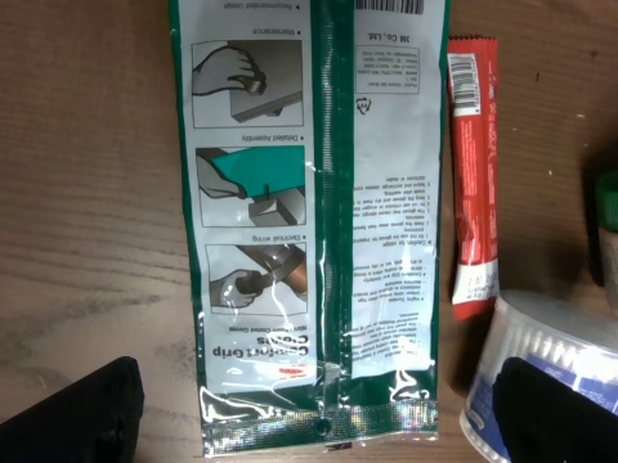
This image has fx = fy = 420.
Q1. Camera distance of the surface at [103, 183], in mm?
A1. 207 mm

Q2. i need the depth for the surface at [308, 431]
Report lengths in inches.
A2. 9.6 in

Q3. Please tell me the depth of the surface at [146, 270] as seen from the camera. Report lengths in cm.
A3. 21.9 cm

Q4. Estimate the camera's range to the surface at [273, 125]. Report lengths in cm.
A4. 19.6 cm

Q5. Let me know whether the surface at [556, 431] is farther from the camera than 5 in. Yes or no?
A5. no

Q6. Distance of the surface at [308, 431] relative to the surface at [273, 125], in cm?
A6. 17.4 cm

